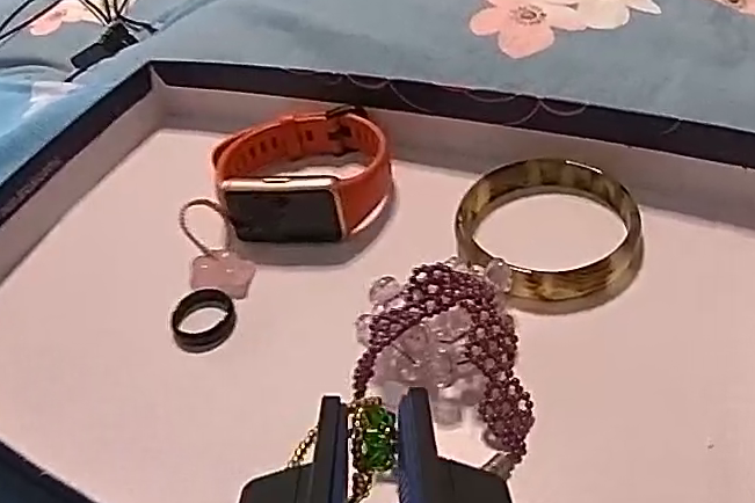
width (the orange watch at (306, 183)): 6 cm.
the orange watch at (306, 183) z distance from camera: 24 cm.
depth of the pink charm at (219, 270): 24 cm.
